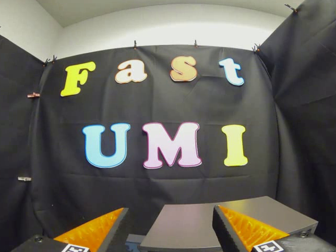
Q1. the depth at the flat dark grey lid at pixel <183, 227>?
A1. Approx. 0.327 m

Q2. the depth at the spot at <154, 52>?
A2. Approx. 1.233 m

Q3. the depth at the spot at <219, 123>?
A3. Approx. 1.068 m

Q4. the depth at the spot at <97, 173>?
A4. Approx. 0.946 m

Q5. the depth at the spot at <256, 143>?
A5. Approx. 1.001 m

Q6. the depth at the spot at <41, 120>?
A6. Approx. 1.036 m

